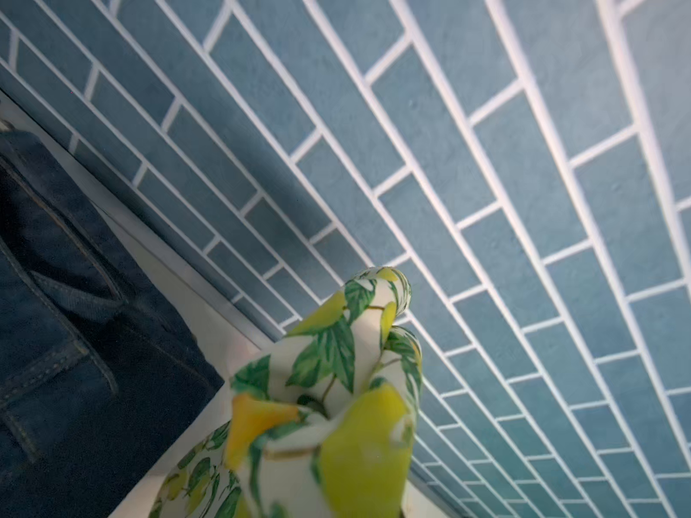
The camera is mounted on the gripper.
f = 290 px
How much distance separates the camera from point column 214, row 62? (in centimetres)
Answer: 23.4
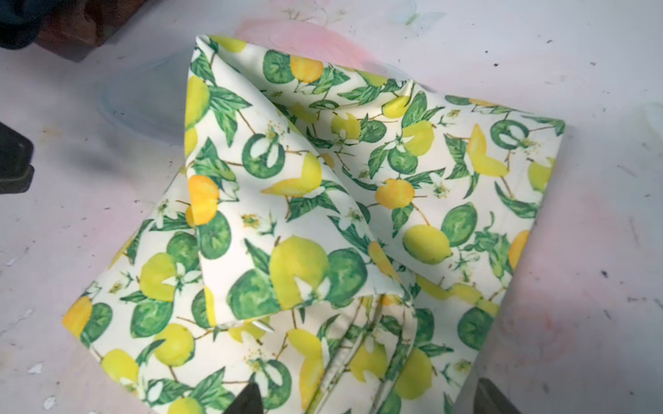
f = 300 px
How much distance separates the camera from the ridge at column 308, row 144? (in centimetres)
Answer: 14.5
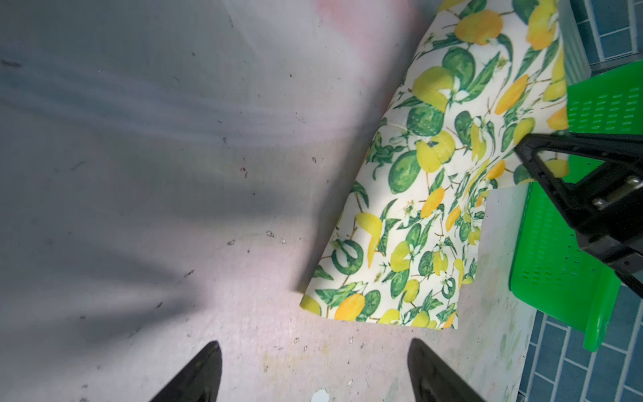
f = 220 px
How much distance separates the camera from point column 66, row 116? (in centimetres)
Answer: 7.8
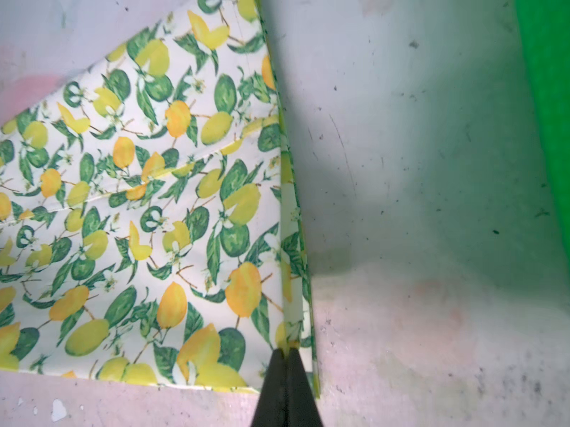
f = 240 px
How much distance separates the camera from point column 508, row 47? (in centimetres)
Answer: 12.8
